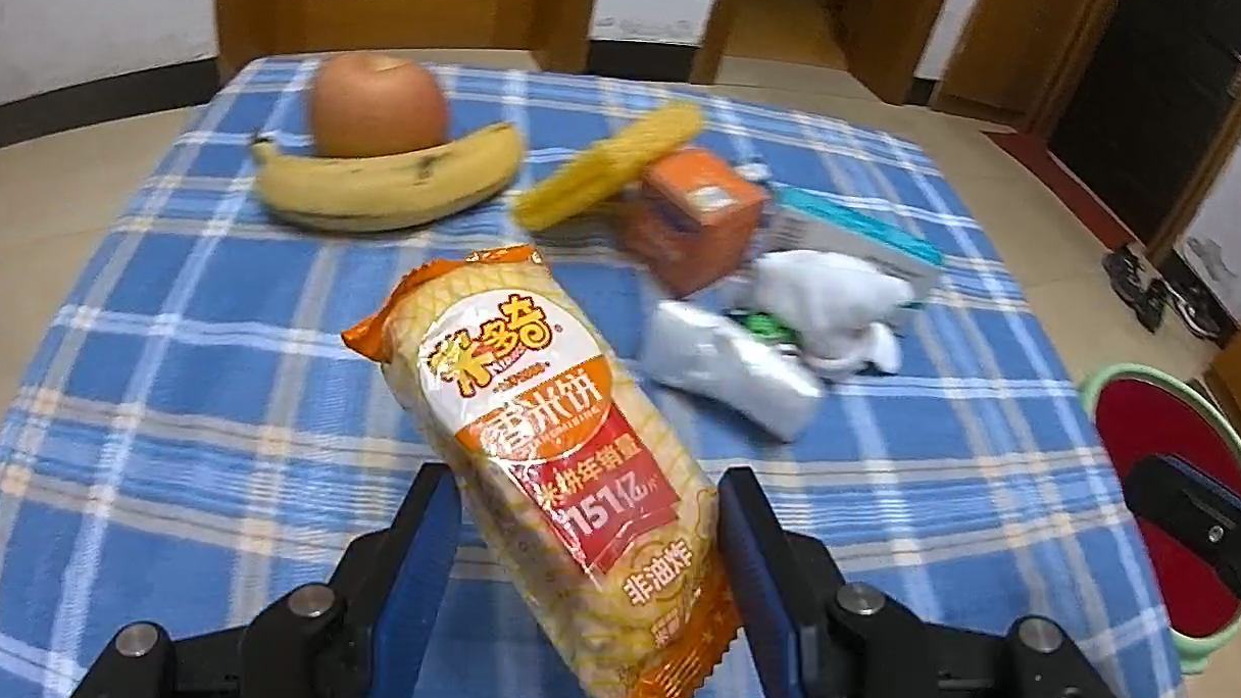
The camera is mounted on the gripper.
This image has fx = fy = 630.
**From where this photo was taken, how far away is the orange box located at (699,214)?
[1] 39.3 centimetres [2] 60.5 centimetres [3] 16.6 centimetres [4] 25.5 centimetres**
4

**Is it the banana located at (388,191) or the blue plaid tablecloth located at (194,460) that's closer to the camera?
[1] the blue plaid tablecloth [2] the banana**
1

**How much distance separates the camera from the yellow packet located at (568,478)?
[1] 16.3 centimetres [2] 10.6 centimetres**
2

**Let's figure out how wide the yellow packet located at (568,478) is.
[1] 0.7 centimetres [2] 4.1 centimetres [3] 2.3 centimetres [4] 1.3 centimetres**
2

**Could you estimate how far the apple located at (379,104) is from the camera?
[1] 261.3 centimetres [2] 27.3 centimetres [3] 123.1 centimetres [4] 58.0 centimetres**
2

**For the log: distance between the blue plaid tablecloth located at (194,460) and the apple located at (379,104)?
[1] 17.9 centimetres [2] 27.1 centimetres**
1

